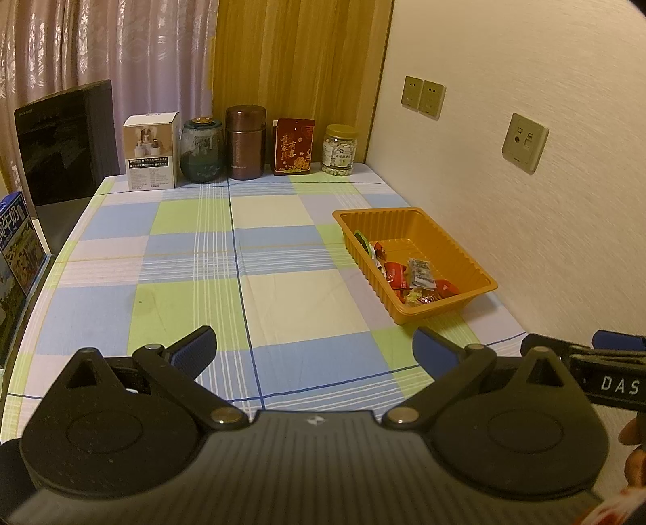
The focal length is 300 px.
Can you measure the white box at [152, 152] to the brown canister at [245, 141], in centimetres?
24.6
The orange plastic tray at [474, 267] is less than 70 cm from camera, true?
yes
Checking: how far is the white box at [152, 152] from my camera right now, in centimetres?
64.0
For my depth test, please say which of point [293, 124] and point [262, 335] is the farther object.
point [293, 124]
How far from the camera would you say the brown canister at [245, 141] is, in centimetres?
73.8
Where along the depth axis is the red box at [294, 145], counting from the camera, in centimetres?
79.0
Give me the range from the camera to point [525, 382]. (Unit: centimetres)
6.3
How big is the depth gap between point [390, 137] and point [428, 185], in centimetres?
12.9
